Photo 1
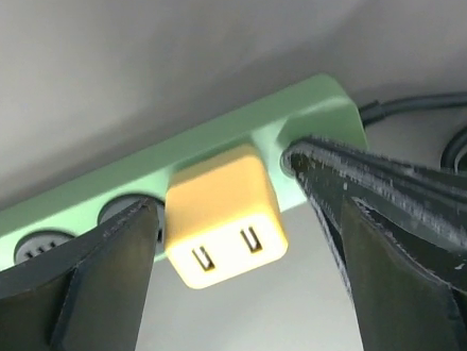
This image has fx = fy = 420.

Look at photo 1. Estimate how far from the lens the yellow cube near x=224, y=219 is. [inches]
5.5
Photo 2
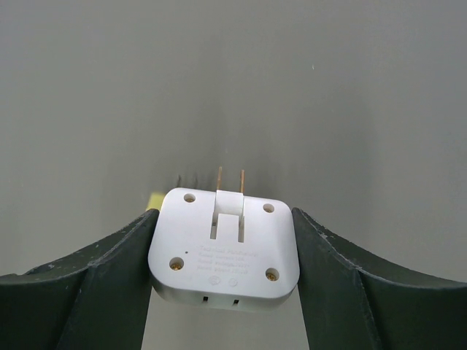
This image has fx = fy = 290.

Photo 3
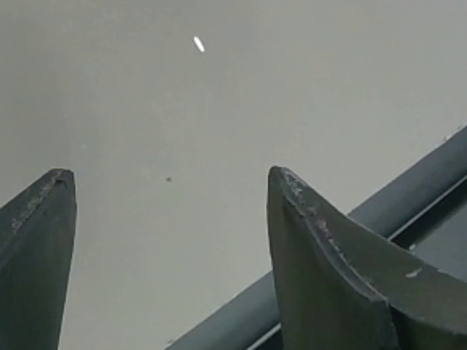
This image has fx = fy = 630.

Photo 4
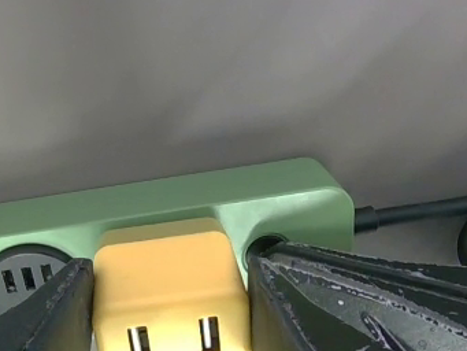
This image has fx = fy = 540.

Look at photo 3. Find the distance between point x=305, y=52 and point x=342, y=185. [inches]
2.9
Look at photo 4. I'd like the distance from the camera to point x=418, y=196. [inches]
8.9
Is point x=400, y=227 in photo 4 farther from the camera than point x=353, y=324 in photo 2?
Yes
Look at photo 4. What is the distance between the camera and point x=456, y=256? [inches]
9.4
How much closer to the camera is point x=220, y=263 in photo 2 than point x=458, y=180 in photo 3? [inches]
11.3
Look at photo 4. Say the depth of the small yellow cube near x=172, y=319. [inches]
5.2
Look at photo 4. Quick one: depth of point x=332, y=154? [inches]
8.4
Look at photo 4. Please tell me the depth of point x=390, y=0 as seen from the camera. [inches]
7.8
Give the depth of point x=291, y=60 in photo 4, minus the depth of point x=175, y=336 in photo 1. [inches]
-3.3
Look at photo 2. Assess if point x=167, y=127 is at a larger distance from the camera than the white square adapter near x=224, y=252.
Yes
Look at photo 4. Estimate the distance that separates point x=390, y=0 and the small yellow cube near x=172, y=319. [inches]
5.4
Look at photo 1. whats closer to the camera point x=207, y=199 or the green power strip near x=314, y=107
point x=207, y=199
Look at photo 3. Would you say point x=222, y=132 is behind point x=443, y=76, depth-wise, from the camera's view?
No
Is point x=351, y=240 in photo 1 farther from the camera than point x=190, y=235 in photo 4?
No
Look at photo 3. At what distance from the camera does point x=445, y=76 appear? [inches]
15.0
